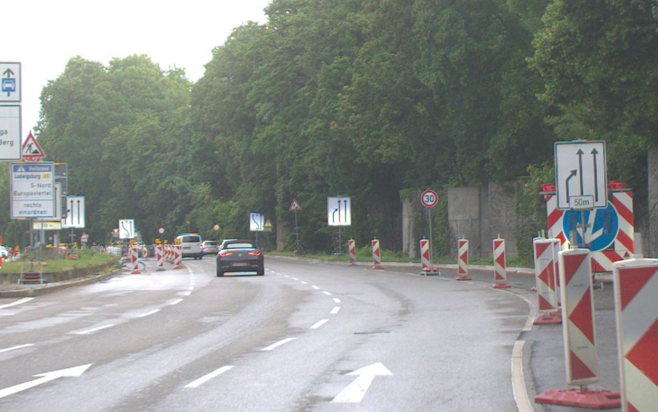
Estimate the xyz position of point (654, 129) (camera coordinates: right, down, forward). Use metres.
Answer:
(9.34, -2.18, 55.17)

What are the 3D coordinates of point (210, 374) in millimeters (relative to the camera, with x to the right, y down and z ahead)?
(-1189, 1687, 19282)

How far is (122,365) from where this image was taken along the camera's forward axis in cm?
2028

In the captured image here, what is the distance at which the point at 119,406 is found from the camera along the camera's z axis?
1567 cm

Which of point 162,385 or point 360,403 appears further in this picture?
point 162,385

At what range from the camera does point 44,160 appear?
5534 centimetres

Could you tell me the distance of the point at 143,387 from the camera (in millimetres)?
17820

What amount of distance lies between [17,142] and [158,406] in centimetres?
3607

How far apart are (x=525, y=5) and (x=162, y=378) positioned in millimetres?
62703

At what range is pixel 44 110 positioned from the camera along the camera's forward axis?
167ft

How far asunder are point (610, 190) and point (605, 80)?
10.3 m

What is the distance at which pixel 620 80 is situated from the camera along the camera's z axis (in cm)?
5445

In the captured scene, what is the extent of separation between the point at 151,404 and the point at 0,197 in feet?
105

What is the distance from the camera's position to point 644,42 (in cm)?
5389

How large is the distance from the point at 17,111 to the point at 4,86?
726 mm

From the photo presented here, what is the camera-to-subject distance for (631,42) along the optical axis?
178 ft

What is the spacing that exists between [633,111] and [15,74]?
17.5m

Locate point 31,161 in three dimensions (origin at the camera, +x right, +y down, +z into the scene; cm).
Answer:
(-859, -127, 5530)

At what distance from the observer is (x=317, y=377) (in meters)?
18.6
